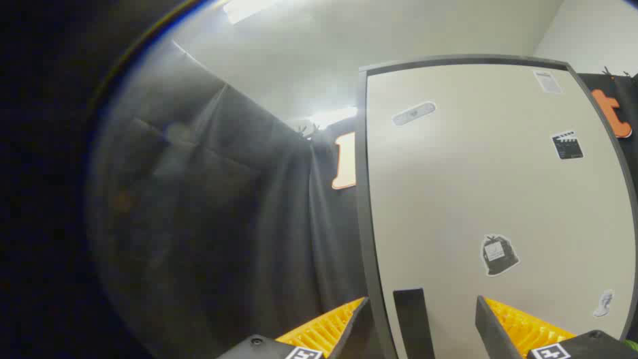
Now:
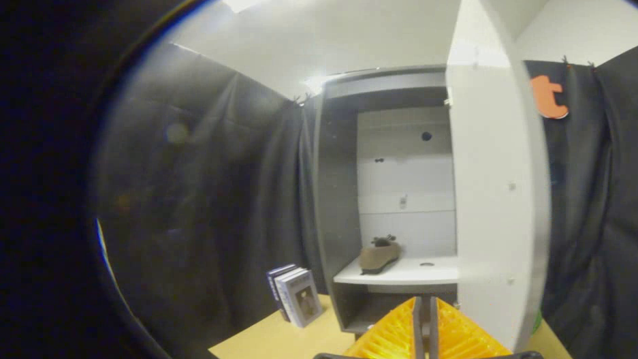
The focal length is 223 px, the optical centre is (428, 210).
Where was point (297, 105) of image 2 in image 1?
[303, 138]
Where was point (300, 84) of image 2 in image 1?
[309, 116]
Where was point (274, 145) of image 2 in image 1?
[283, 188]
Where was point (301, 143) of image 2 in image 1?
[311, 189]
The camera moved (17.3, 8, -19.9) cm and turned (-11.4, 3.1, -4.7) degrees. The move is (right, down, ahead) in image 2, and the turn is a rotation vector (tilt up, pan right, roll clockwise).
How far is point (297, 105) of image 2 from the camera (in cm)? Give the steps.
Match in image 1: (303, 138)
Lens distortion: too large to triangulate
Estimated depth ≈ 109.8 cm
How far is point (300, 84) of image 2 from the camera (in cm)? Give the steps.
Match in image 1: (309, 116)
Lens distortion: too large to triangulate
Estimated depth ≈ 113.2 cm
